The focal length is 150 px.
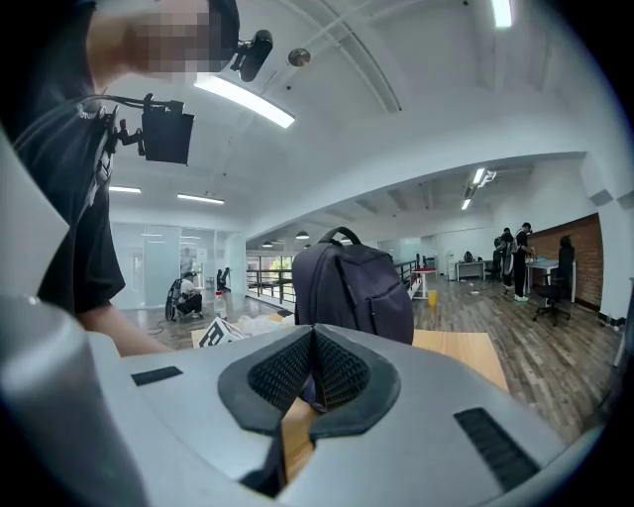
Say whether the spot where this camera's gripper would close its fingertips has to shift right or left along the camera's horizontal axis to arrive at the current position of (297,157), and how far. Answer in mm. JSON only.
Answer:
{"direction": "left", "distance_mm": 395}

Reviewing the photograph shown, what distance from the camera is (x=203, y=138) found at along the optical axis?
217.2 centimetres

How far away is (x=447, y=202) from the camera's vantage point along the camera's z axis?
170.86 inches

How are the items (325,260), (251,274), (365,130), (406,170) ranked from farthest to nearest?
(251,274), (365,130), (406,170), (325,260)

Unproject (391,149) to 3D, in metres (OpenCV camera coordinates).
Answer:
(1.162, -1.547, 1.863)

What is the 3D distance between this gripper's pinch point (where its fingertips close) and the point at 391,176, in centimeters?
239.5

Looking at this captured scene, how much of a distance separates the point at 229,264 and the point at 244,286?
3.187 ft

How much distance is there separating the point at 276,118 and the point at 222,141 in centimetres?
188.9

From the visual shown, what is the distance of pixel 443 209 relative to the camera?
447.6cm

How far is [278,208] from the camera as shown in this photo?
3.759 metres

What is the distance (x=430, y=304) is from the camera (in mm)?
2774

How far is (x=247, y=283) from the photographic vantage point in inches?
196.91

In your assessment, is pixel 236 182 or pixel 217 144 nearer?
pixel 217 144

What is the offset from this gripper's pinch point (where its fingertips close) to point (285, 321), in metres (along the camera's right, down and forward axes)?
(-0.165, 0.364, 0.728)

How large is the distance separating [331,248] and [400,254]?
21.116ft

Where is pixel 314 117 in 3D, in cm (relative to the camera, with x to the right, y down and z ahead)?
(-0.5, -237.5, 213.5)

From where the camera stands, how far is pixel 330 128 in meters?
2.380

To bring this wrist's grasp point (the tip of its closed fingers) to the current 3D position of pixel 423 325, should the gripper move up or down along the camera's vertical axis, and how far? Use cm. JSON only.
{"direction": "down", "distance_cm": 114.0}

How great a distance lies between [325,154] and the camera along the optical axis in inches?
106.38

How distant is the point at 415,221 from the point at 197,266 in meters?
7.840

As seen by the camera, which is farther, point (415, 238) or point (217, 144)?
point (415, 238)

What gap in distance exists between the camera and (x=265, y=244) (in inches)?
205.49

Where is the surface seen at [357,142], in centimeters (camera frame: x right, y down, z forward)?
(74.0, -191.3, 223.6)

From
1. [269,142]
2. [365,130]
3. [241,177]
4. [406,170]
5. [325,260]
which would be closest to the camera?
[325,260]

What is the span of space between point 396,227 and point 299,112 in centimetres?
531.9

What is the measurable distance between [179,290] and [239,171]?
3.344m

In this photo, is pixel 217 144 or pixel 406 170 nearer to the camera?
pixel 406 170
